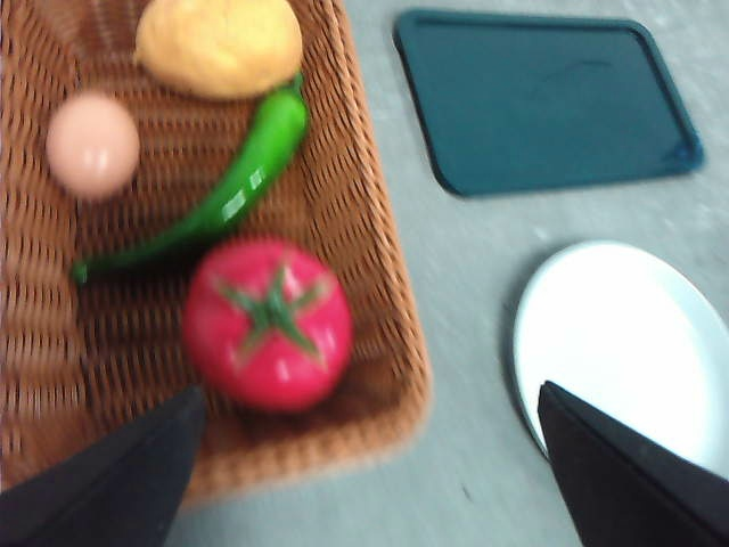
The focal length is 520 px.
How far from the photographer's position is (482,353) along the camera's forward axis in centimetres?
34.4

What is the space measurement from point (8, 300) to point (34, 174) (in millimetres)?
71

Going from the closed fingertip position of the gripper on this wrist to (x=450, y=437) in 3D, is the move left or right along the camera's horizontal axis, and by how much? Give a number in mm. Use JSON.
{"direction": "right", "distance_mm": 47}

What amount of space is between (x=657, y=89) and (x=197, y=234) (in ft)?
1.456

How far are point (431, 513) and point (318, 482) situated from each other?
69 mm

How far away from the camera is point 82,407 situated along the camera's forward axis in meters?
0.255

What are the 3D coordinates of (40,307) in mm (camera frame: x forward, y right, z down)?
(243, -155, 15)

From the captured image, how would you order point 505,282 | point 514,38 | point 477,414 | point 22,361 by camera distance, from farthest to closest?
point 514,38 → point 505,282 → point 477,414 → point 22,361

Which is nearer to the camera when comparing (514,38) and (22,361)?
(22,361)

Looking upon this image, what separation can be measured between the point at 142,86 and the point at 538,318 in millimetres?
298

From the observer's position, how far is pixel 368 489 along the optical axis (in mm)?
294

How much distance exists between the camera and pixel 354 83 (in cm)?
30.4

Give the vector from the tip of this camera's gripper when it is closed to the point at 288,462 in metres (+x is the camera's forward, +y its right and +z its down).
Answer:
(0.105, -0.038, 0.053)

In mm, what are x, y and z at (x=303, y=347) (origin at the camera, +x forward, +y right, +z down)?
(230, -31, 32)

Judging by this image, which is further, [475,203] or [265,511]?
[475,203]

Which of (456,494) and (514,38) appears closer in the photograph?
(456,494)

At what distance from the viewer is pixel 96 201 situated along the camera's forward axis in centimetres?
28.9

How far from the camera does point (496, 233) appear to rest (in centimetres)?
38.1

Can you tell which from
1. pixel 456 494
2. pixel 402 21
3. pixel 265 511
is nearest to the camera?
pixel 265 511

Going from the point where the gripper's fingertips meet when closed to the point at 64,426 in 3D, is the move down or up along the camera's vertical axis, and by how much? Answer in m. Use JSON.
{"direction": "down", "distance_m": 0.040}

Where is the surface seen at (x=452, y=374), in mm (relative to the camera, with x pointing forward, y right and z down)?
(333, 51, 65)

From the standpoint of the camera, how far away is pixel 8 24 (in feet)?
0.866

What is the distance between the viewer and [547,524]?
12.53 inches

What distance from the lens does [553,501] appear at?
32.4cm

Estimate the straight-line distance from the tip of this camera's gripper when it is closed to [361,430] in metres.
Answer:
0.125

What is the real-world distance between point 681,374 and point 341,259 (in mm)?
271

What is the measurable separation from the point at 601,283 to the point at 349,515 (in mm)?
245
